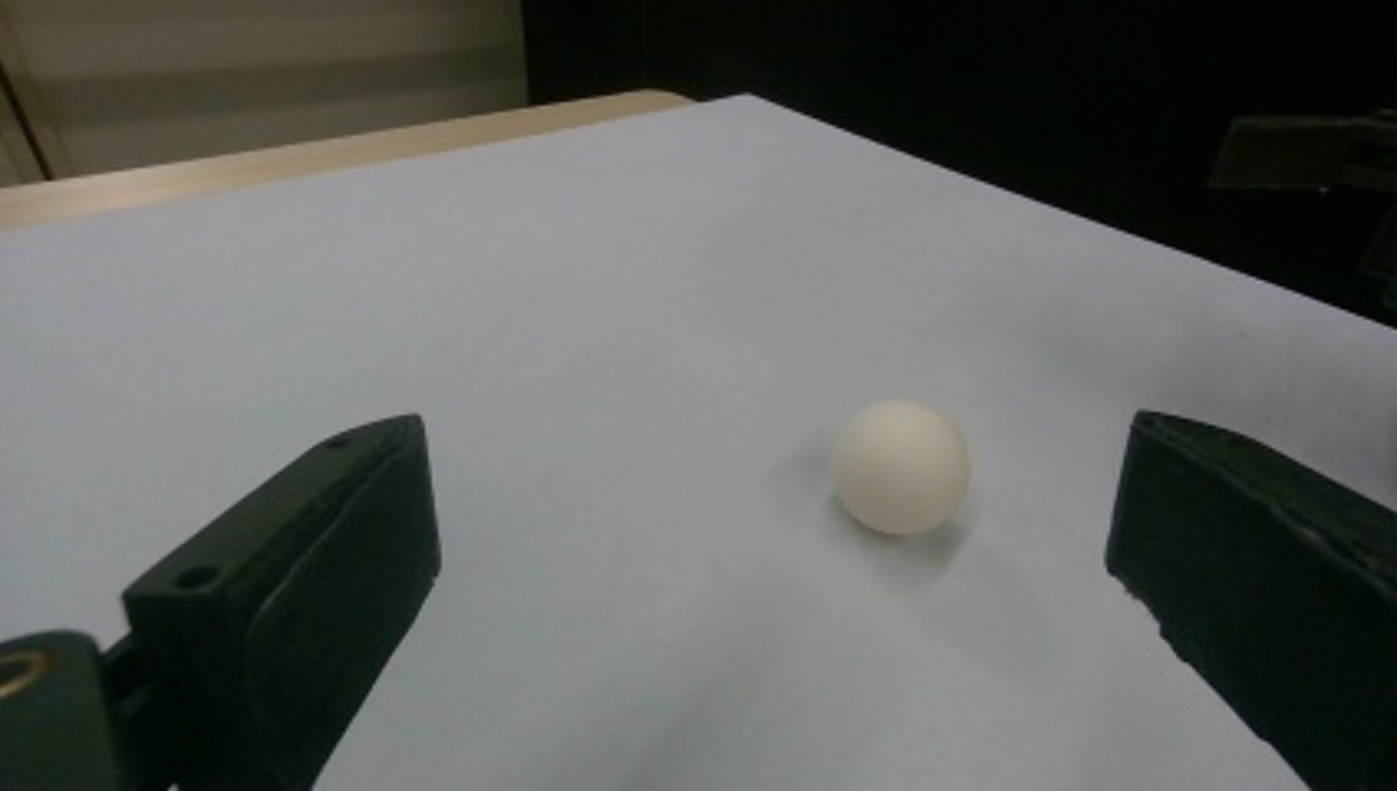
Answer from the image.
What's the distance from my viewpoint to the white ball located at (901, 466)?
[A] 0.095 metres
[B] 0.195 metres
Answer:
[B]
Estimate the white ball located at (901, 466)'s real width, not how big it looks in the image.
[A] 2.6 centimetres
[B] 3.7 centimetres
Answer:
[B]
